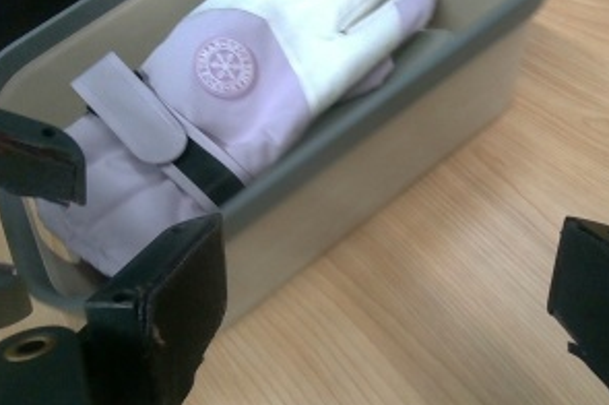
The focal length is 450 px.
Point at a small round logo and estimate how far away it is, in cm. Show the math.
Location: (223, 58)
Edges: (195, 67), (254, 67)
Size in the image = 254 - 195 = 59 px
Actual size ≈ 2.9 cm
Distance = focal length * actual size / size in the image = 450 * 2.9 / 59 = 22.1 cm
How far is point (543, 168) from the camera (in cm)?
24.3
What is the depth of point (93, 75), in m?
0.217
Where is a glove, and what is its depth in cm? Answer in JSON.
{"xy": [287, 40], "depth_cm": 22.9}
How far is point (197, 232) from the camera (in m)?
0.086
